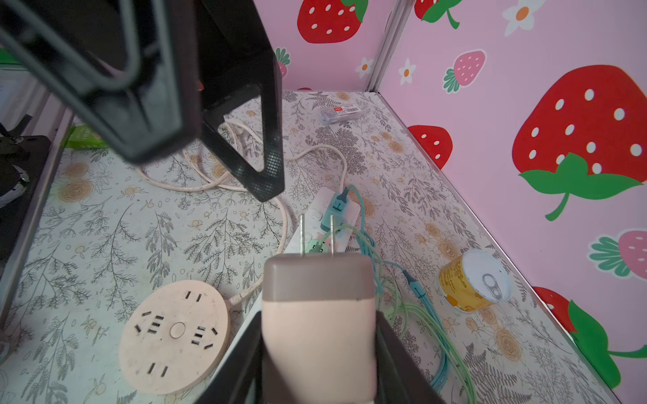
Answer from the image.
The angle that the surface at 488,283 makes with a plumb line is 89 degrees.
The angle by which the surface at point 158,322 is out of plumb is 88 degrees.
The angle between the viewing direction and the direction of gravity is 39 degrees.
